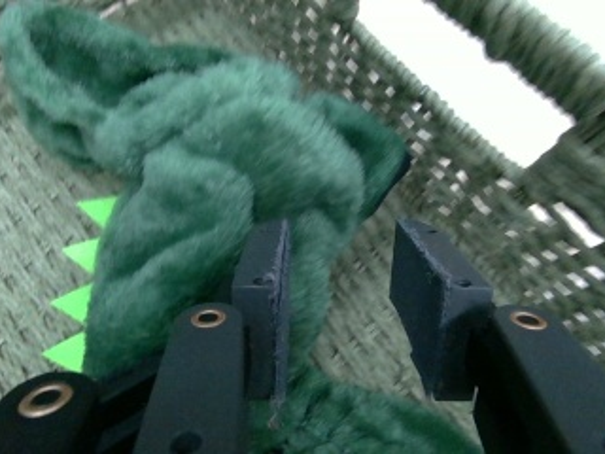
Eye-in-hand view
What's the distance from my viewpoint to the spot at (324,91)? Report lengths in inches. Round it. Roughly 8 in from the viewpoint.
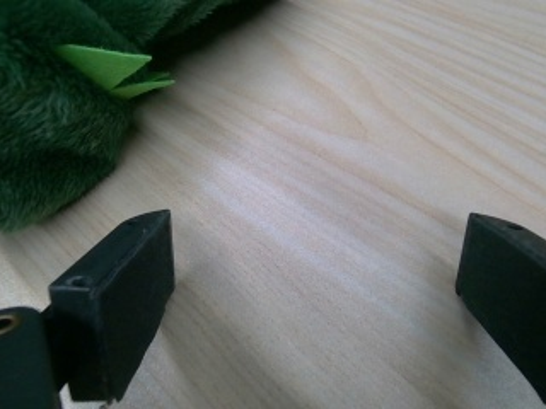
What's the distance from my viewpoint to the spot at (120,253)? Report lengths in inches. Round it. Roughly 3 in from the viewpoint.
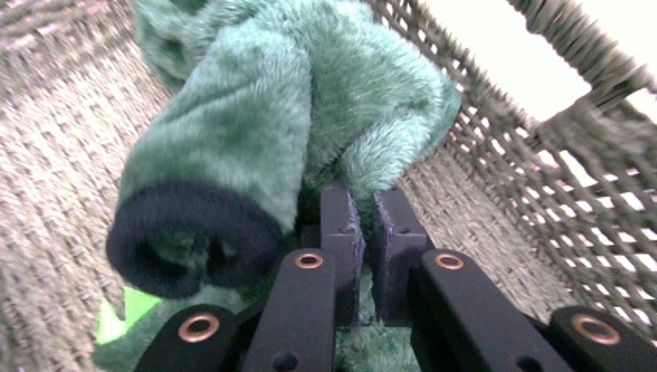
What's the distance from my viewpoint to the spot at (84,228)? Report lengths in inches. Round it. Roughly 8 in from the viewpoint.
